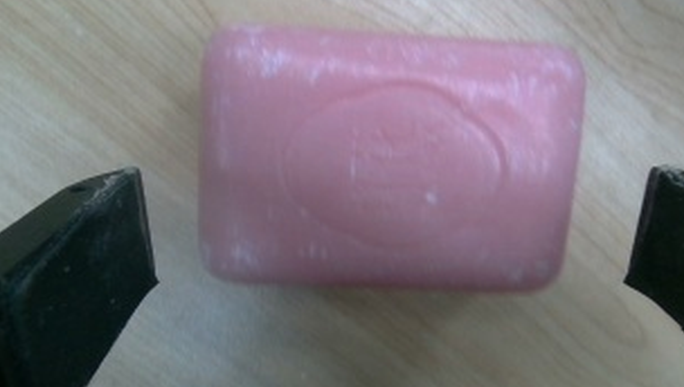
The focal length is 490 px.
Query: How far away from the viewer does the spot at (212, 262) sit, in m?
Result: Roughly 0.098 m.
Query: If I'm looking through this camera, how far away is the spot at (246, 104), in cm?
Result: Roughly 9.1 cm.
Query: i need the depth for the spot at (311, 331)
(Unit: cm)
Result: Roughly 13.1 cm.
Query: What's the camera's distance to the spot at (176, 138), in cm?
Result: Roughly 12.3 cm.
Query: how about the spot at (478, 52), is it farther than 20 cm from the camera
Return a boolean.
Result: False
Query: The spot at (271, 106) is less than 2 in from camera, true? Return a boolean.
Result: False
